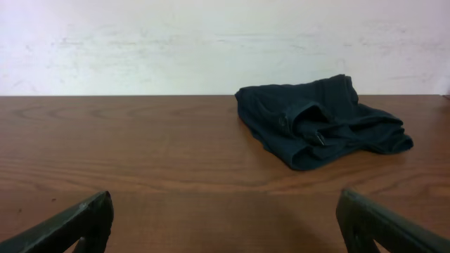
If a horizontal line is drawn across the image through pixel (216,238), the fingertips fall above it.
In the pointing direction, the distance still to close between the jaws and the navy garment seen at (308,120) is 27.6 cm.
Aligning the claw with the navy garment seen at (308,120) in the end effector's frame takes 14.0 cm right and 7.8 cm down.
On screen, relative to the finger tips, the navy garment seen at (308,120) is higher.
